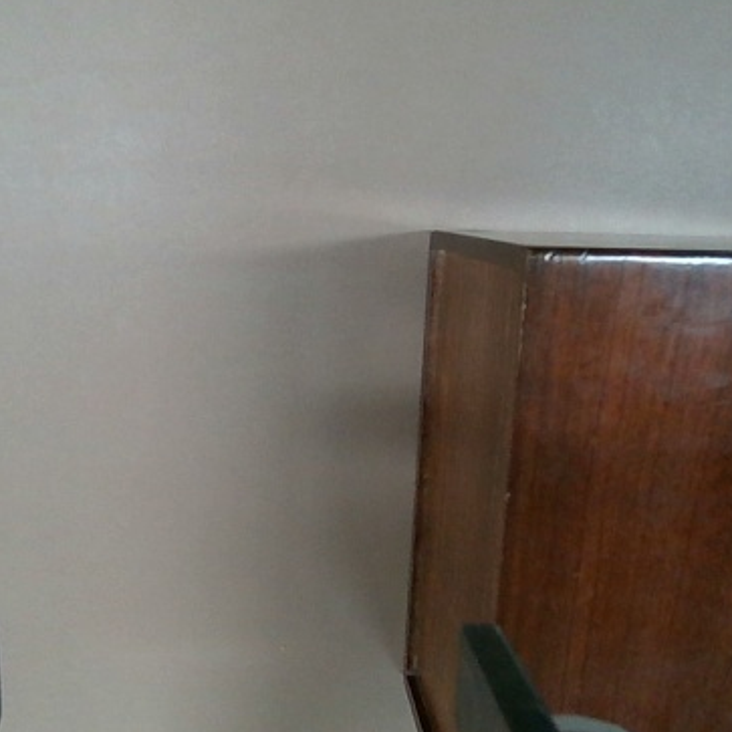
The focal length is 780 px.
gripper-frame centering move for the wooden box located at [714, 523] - 8 inches to the right and 1 inch down
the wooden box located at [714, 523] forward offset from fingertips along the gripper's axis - 8 inches
